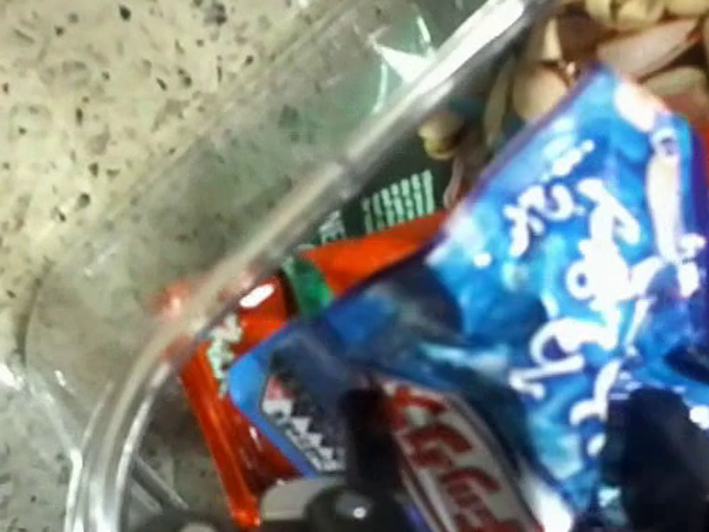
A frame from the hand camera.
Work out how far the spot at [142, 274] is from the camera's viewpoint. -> Somewhere near 0.232 m.
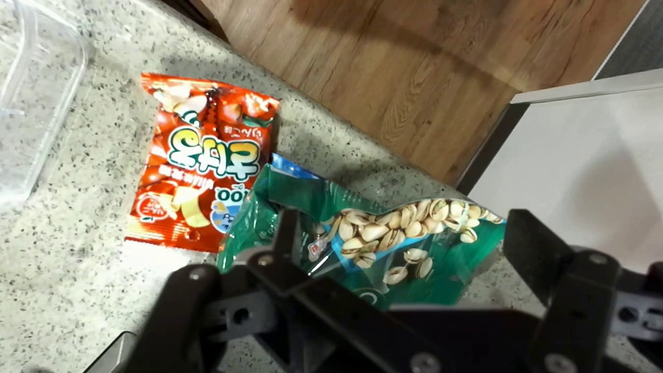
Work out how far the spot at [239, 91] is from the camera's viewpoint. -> Somewhere near 0.294 m.
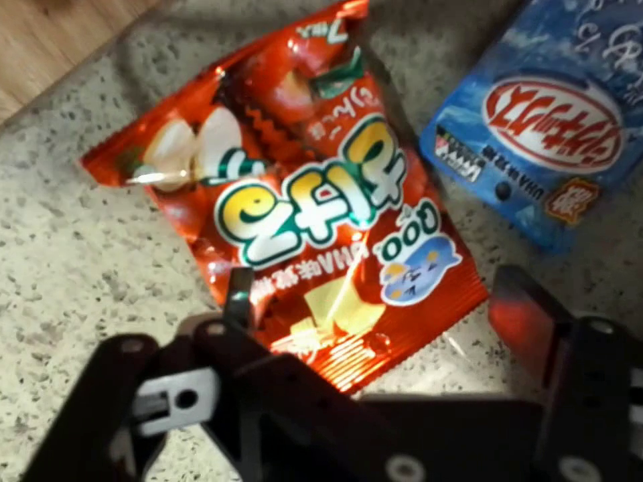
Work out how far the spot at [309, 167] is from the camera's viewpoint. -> Somewhere near 0.164 m.
